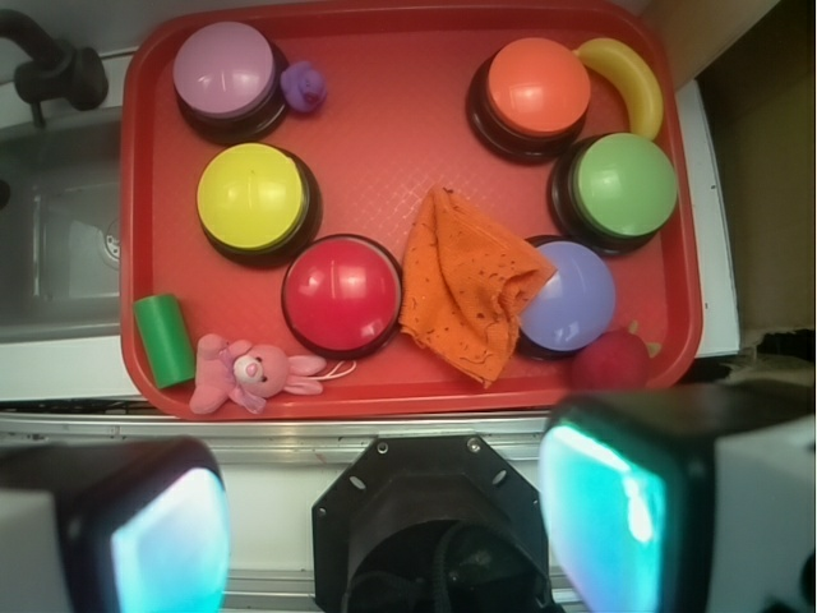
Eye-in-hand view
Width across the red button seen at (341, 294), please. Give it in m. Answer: 0.077 m
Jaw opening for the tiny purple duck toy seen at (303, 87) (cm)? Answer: 2.9 cm
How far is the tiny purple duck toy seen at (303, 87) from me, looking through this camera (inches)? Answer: 11.1 in
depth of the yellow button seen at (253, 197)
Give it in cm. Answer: 27.0 cm
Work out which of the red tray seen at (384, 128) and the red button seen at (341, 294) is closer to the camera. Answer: the red button
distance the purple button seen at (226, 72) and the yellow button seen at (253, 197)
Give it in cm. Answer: 9.1 cm
